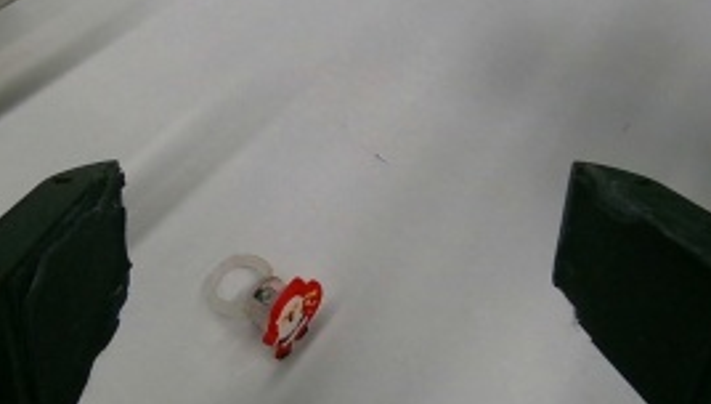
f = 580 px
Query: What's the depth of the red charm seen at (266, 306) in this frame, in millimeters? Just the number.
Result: 169
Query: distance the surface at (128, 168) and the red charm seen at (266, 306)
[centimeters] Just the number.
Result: 7.1
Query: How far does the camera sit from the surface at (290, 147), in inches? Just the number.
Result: 8.4
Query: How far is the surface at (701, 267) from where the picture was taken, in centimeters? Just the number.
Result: 7.3
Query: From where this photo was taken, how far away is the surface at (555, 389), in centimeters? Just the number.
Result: 19.2
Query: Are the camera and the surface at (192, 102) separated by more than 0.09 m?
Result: yes
